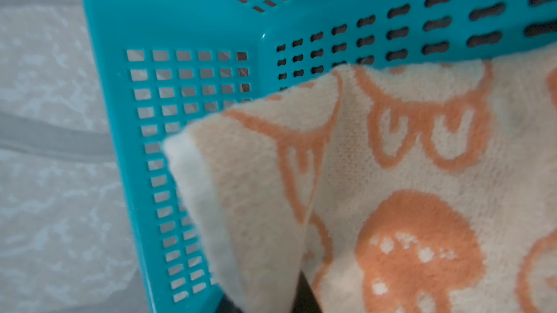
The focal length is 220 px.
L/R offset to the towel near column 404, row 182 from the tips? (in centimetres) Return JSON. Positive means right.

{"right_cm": 6.1}

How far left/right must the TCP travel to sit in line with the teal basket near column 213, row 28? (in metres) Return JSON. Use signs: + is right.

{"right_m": -0.034}

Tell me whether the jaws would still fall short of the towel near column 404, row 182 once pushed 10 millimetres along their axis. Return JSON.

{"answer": true}

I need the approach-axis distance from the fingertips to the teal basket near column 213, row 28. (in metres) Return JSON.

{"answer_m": 0.104}

